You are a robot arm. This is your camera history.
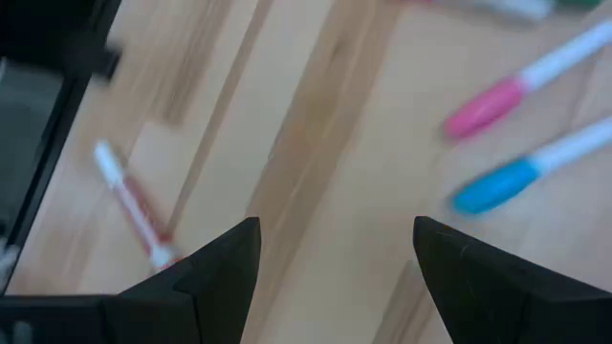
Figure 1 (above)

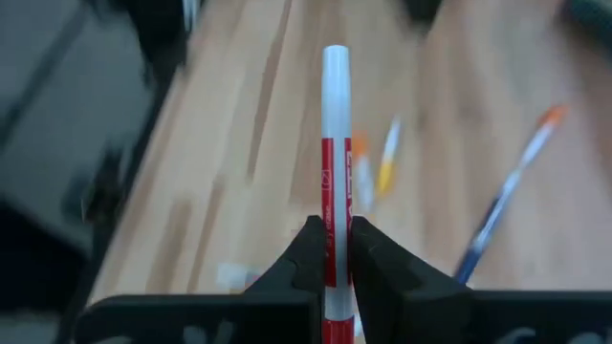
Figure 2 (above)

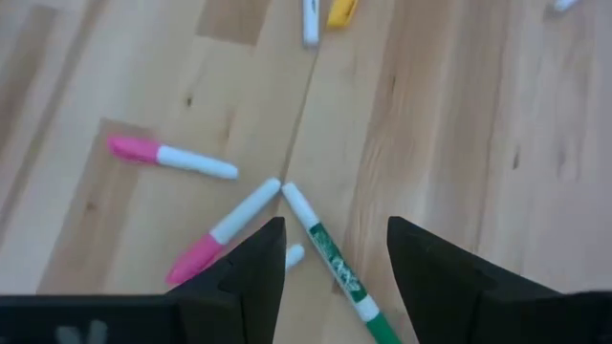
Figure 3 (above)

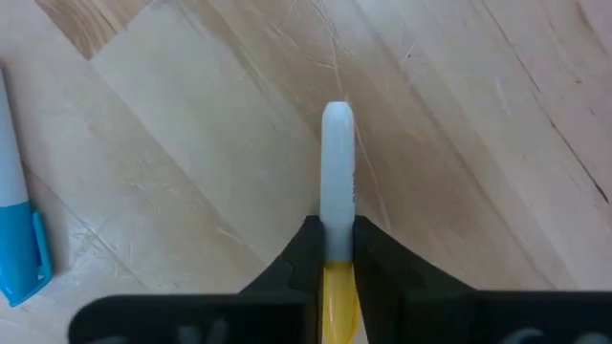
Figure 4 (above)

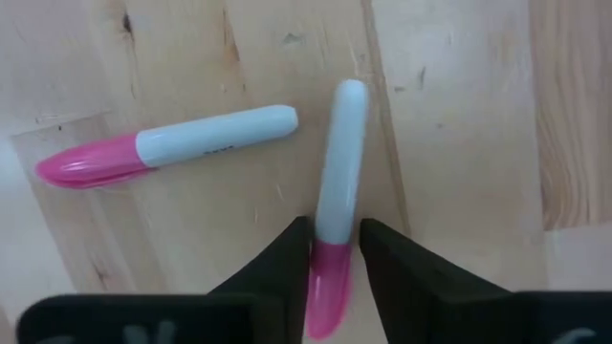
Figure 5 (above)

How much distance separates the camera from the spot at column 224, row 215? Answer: 0.097 m
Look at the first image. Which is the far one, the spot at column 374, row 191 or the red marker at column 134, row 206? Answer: the red marker at column 134, row 206
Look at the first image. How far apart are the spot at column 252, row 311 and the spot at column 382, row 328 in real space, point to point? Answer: 0.069 m
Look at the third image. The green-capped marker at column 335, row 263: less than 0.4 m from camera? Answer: yes
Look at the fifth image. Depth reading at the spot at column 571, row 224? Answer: 0.093 m
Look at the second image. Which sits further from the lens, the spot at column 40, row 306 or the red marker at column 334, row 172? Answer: the spot at column 40, row 306
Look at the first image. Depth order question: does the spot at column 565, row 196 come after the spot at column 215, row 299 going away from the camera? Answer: yes
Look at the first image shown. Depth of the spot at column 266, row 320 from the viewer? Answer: 0.165 m
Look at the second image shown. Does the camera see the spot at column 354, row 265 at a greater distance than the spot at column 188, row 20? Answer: no
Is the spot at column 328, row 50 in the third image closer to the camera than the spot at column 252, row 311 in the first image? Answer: no
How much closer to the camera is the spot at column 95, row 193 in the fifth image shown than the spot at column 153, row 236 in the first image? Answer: 0.088 m
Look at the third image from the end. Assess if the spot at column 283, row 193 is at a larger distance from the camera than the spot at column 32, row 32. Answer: no
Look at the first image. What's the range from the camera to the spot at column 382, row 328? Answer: 0.152 m
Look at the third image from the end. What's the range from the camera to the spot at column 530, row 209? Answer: 0.183 m
